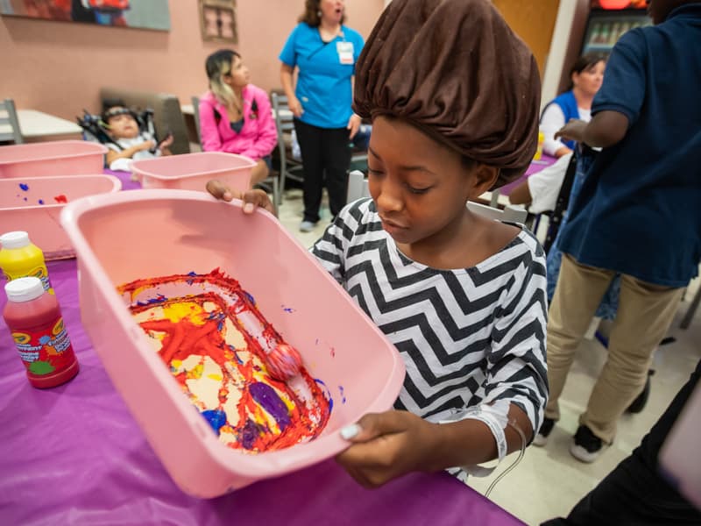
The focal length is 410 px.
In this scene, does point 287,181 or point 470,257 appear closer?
point 470,257

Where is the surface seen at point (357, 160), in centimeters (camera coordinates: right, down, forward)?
(7, -91, 365)

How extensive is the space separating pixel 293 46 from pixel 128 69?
1.78m

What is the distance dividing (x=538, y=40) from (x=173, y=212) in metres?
5.36

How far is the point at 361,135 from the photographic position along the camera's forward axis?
360 centimetres

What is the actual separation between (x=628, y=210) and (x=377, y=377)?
999 millimetres

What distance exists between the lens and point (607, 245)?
1.20 m

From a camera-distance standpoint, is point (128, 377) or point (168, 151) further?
point (168, 151)

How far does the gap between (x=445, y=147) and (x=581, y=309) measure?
1076mm

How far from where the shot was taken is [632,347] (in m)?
1.31

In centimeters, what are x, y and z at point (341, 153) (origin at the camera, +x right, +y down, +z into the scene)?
(-7, -77, 291)

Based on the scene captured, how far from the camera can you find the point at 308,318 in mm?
724

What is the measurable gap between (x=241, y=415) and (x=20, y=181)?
98 cm

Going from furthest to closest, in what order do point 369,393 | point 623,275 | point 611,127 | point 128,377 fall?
1. point 623,275
2. point 611,127
3. point 369,393
4. point 128,377

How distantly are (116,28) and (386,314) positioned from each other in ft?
12.8

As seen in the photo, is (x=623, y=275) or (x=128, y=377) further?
(x=623, y=275)

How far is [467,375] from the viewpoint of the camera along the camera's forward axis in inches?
26.7

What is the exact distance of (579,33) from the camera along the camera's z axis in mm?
4488

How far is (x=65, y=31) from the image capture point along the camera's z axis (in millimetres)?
3154

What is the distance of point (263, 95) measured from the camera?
279 centimetres

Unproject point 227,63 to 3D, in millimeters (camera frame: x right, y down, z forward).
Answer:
(-773, -1252, 2572)

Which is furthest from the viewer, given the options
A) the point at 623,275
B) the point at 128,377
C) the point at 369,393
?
the point at 623,275

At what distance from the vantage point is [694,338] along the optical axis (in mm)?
2227
